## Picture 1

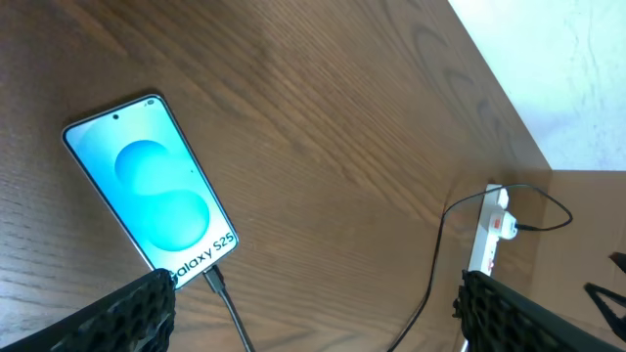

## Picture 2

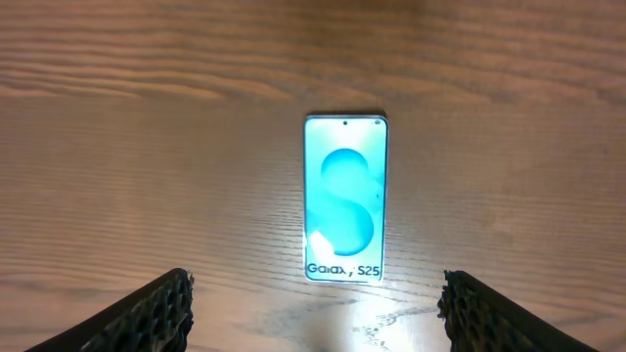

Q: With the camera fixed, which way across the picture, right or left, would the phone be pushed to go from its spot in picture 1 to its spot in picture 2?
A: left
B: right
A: B
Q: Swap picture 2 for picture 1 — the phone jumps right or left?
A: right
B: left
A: B
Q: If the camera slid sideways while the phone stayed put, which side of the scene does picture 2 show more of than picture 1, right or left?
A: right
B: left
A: B
